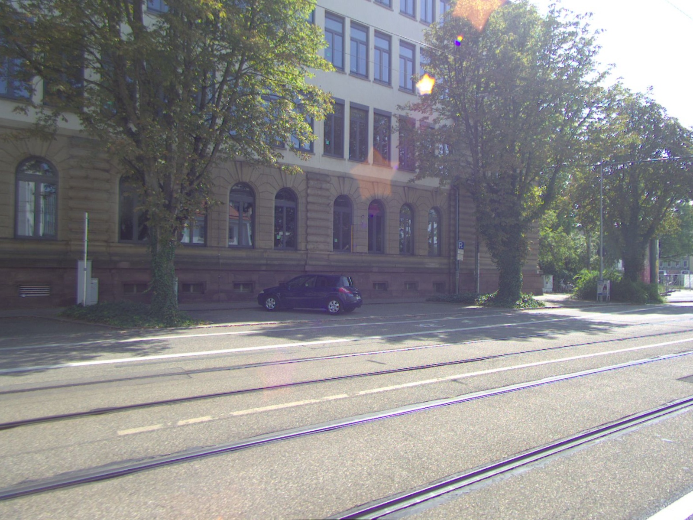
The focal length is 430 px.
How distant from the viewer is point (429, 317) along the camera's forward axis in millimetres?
14113

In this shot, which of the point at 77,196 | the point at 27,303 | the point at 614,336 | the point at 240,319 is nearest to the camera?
the point at 614,336

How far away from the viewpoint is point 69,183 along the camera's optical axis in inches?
633

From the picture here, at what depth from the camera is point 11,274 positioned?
49.1 ft

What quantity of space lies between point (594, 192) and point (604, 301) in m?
8.28

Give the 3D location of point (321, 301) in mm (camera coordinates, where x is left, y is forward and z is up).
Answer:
(939, 15756, -1481)

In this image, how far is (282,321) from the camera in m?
12.5

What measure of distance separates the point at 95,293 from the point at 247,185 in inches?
307

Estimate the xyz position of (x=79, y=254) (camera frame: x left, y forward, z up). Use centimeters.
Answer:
(867, 1385, 19)

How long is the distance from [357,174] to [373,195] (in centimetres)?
158

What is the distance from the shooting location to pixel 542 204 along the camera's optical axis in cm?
2061

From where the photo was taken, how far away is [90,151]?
13.6 m

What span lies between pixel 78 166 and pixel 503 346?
1614 cm

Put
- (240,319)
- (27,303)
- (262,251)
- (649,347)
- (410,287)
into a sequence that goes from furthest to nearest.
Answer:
(410,287) → (262,251) → (27,303) → (240,319) → (649,347)

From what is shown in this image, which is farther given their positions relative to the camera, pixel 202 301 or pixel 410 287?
pixel 410 287

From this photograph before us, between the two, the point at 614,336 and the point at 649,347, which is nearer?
the point at 649,347

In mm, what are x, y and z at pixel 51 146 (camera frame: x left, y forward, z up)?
(10954, 15848, 4057)

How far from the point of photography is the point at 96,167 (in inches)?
649

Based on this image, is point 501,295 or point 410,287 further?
point 410,287

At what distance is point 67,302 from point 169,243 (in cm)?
429

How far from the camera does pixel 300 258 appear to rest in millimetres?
21167

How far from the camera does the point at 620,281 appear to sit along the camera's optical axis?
2633cm

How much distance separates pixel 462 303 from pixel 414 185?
8182 mm
